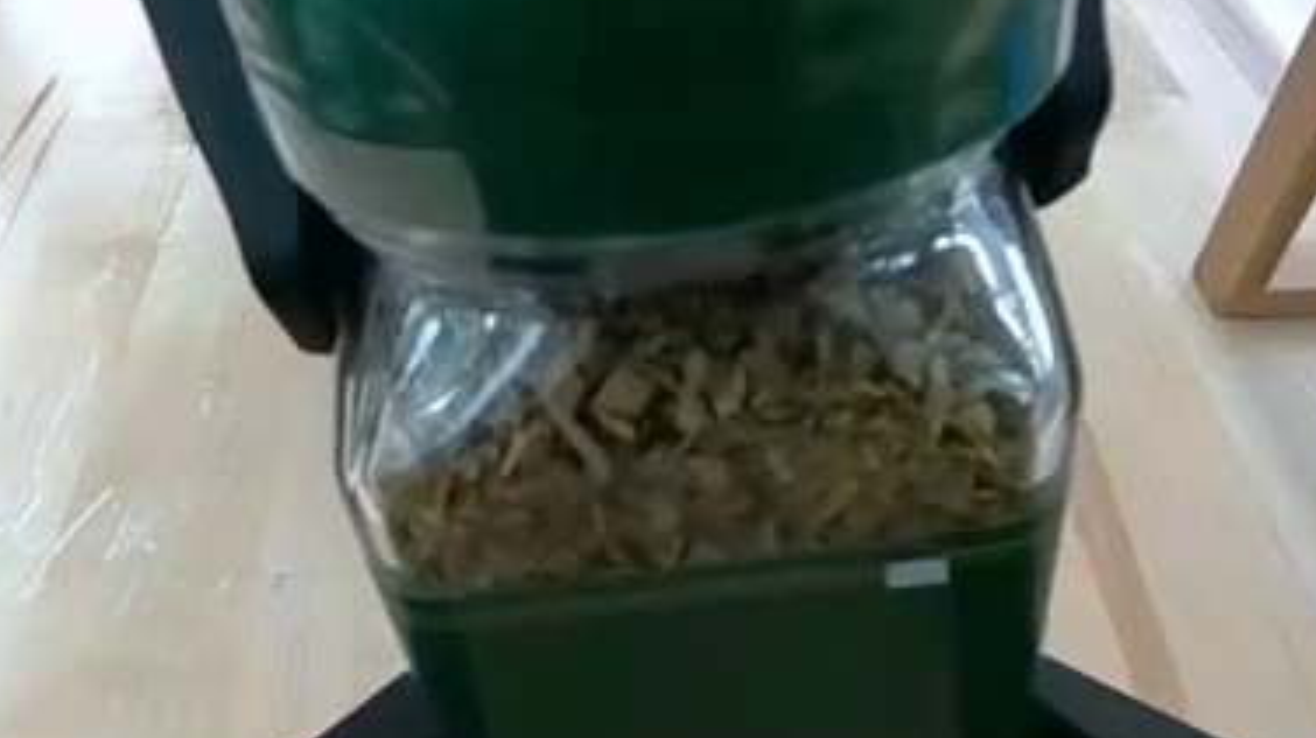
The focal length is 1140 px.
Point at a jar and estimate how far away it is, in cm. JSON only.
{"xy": [708, 375], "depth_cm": 6.3}
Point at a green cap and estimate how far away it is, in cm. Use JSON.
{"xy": [558, 61], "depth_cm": 5.2}
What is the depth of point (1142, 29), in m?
0.372
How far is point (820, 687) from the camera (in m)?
0.075
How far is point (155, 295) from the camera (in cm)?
28.6
